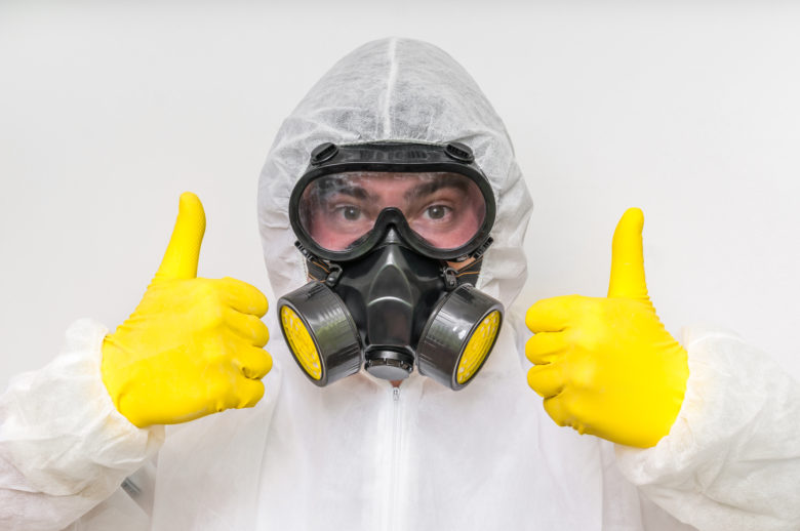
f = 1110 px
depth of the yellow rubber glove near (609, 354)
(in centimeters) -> About 75.8 centimetres.
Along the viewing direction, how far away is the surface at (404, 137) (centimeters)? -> About 85.3 centimetres.
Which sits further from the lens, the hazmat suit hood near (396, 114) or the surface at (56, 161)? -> The surface at (56, 161).
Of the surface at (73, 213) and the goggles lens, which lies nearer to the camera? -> The goggles lens.
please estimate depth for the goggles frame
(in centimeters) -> About 81.3 centimetres.
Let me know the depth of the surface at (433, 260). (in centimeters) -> About 82.3 centimetres.
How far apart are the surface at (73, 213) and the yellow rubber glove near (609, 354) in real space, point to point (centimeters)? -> About 57.1 centimetres.
